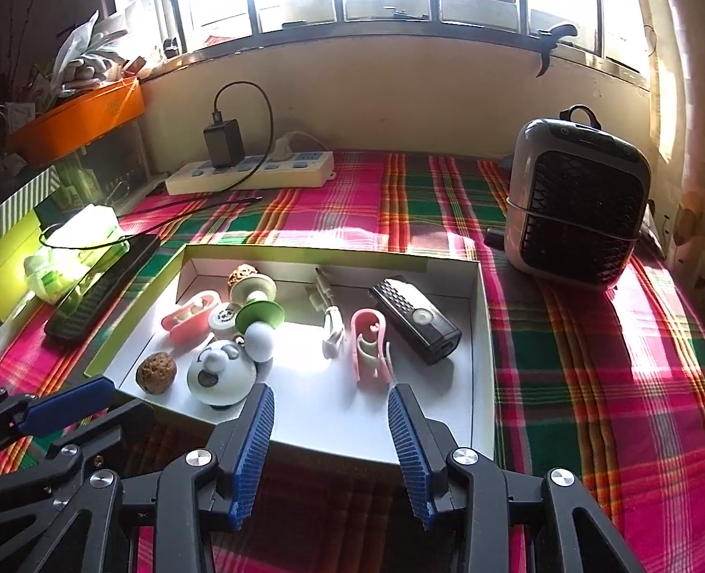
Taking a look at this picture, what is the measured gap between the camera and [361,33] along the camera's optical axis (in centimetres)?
39.6

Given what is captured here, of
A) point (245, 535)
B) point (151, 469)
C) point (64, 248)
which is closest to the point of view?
point (245, 535)

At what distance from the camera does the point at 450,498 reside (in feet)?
0.218

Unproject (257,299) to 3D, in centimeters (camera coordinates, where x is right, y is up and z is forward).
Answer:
(-6.4, -0.8, 22.2)

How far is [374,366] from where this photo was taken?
19.7cm

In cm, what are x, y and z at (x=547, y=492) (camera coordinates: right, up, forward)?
(5.0, -4.9, 6.1)

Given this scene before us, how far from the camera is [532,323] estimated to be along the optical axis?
0.226 metres

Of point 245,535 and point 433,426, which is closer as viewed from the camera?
point 433,426

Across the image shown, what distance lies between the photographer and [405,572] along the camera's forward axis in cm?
11.4

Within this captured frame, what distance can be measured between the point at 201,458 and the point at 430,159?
19.69 inches

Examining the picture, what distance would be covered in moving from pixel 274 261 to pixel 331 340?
85 mm

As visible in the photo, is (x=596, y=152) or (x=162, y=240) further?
(x=162, y=240)

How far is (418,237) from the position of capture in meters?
0.314

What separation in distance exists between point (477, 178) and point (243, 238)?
0.317 m

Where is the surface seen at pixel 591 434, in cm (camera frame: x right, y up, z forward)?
(15.0, -8.7, 15.4)

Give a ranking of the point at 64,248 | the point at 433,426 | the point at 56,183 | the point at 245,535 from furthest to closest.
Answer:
the point at 56,183 → the point at 64,248 → the point at 245,535 → the point at 433,426

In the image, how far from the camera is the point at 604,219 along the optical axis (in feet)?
0.646

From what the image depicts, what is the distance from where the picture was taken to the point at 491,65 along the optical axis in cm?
39.1

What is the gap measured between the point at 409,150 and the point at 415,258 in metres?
0.342

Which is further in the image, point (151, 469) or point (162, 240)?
point (162, 240)

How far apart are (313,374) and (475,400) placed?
0.328ft

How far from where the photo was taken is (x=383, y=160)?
485 mm

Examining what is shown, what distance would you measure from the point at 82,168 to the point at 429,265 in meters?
0.530
